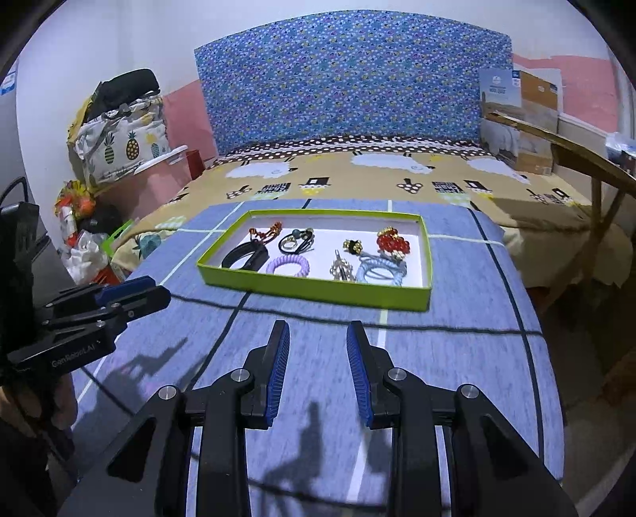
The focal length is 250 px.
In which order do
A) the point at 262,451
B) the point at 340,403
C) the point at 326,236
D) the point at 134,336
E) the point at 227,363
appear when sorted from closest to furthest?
the point at 262,451
the point at 340,403
the point at 227,363
the point at 134,336
the point at 326,236

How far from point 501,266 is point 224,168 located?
120.9 centimetres

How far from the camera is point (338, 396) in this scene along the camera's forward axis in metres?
0.175

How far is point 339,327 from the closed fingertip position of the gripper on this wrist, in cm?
10.5

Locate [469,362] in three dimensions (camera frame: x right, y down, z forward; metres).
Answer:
(0.135, 0.085, 0.174)

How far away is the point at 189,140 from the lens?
4.423 ft

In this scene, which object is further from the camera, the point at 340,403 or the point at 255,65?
the point at 255,65

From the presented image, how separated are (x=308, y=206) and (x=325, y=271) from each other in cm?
19.6

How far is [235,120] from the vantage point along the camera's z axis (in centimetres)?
128.0

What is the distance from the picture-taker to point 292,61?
1.013 metres

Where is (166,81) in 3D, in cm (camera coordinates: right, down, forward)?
(-103.8, -128.5, 108.2)

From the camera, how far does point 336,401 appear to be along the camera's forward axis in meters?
0.171

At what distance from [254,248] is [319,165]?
0.702 m

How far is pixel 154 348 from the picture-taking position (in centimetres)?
22.3

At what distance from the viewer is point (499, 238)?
311 millimetres

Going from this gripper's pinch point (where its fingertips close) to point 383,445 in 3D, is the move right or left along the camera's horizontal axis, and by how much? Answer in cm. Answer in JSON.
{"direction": "right", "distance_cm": 4.7}

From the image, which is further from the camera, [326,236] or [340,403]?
[326,236]

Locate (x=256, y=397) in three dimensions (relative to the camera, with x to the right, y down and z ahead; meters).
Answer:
(-0.019, 0.042, 0.070)

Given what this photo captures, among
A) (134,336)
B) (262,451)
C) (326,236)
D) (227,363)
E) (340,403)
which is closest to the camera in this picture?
(262,451)

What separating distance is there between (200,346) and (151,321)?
9.6 centimetres

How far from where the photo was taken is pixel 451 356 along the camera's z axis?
0.183 meters

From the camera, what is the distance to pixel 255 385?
0.075 metres

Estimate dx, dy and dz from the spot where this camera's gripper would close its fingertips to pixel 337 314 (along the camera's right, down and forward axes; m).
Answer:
(0.020, 0.011, 0.113)

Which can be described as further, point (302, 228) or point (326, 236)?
point (302, 228)

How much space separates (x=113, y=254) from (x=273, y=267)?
2.788 ft

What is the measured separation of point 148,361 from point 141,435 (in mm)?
220

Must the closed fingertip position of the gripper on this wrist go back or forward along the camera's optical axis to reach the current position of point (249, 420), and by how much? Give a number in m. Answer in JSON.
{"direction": "back", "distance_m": 0.066}
